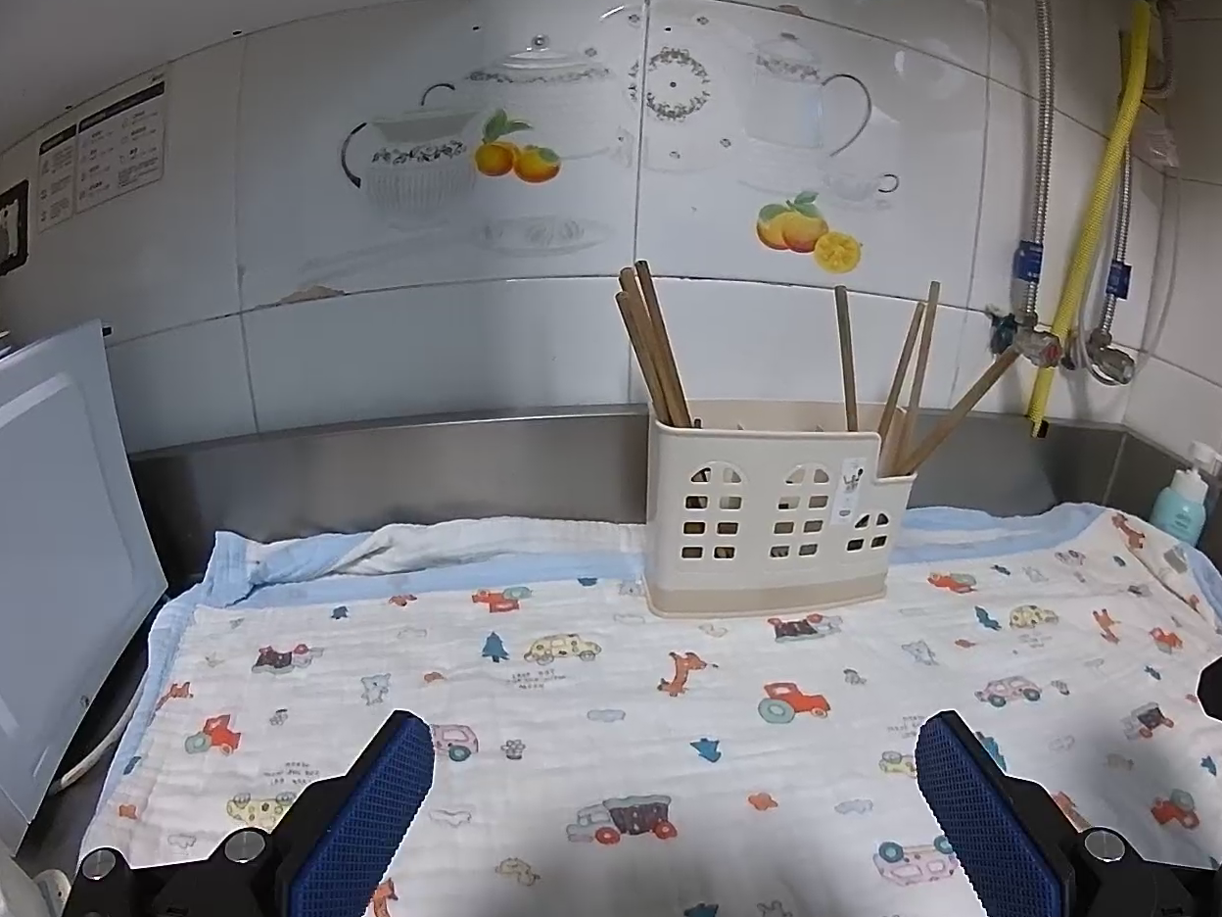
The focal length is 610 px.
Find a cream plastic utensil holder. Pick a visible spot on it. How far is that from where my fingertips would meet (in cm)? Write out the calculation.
Where the fingertips would meet: at (673, 704), depth ≈ 13.1 cm
Cream plastic utensil holder: at (774, 511), depth ≈ 40.0 cm
Ahead = object depth - fingertip depth = 40.0 - 13.1 = 26.9 cm
Right of the fingertips ≈ 6.7 cm
Down from the fingertips ≈ -5.8 cm
Straight-line distance = √(ahead² + right² + down²) = √(26.9² + 6.7² + (-5.8)²) = 28.3 cm
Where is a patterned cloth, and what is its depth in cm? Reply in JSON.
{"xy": [676, 914], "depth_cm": 23.7}
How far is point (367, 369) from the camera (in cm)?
42.9
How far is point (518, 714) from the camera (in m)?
0.339
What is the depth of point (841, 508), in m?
0.409
